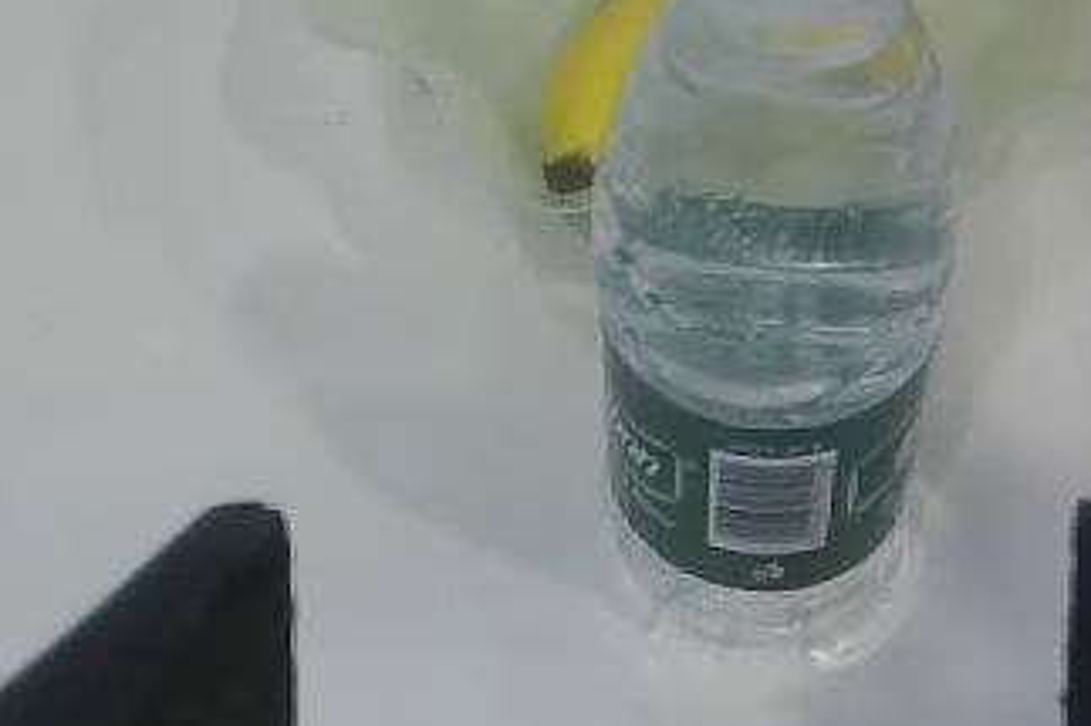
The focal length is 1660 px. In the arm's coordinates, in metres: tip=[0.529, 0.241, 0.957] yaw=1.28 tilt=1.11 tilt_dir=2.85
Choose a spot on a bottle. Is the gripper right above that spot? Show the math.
Bottle: pixel (771, 180)
Going straight down, the gripper lands: below the image
Offset right in the image ≈ 0.015 m
Offset up in the image ≈ 0.105 m
Image right, in the arm's axes = (cos(yaw), sin(yaw)) = (cos(1.28), sin(1.28)) = (0.287, 0.958)
Image up, in the arm's axes = (-sin(yaw), cos(yaw)) = (-0.958, 0.287)
Move = offset right × image right + offset up × image up = 0.015 × (0.287, 0.958) + 0.105 × (-0.958, 0.287) = (-0.096, 0.045) m
Goal = tip + move = (0.529, 0.241) + (-0.096, 0.045) = (0.433, 0.286) m
Distance to move = √((-0.096)² + 0.045²) = 0.106 m
Lined up (within 0.02 m)? 0.106 ≥ 0.02, so no
